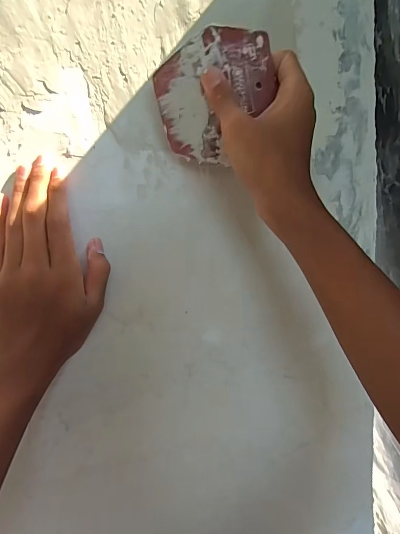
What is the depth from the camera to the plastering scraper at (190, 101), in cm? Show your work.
Edges: (214, 25), (214, 163)
Real size across the line of sight ≈ 11.3 cm
Size in the image = 163 − 25 = 138 px
Focal length ≈ 350 px
Distance from the camera = focal length × real size ÷ size in the image = 350 × 11.3 ÷ 138 = 28.7 cm
